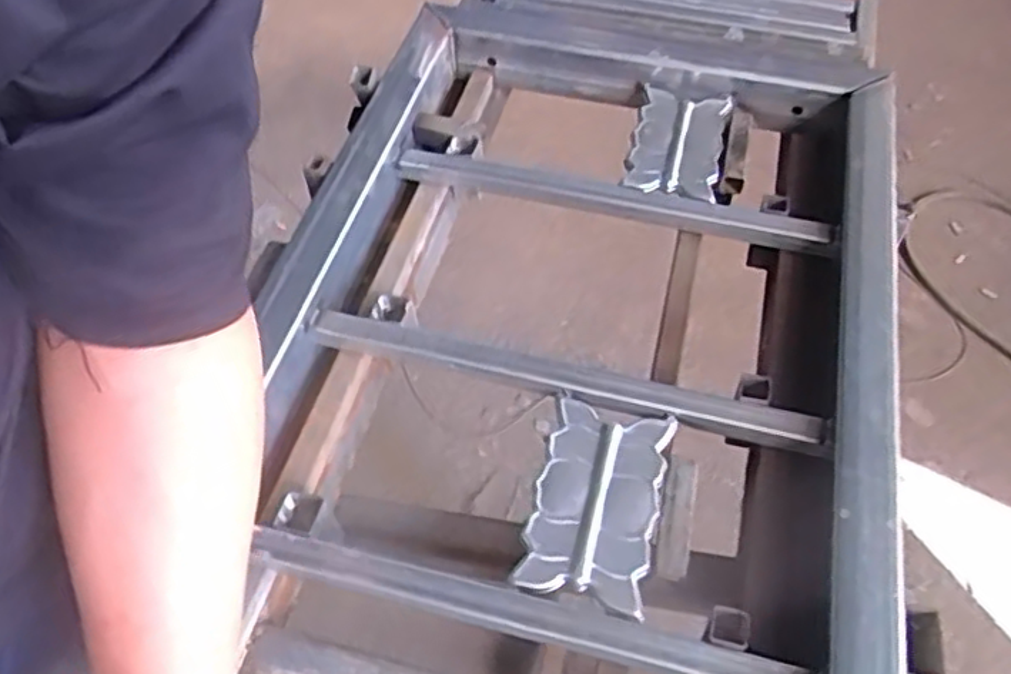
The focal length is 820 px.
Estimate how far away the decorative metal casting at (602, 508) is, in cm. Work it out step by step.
Endpoints: (669, 416), (615, 614)
Real size ≈ 12.9 cm
Size in the image = √((669 − 615)² + (614 − 416)²) = 205 px
Distance = focal length × real size ÷ size in the image = 820 × 12.9 ÷ 205 = 51.6 cm
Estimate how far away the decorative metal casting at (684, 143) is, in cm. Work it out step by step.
Endpoints: (669, 90), (648, 193)
Real size ≈ 9.1 cm
Size in the image = √((669 − 648)² + (193 − 90)²) = 105 px
Distance = focal length × real size ÷ size in the image = 820 × 9.1 ÷ 105 = 71.1 cm
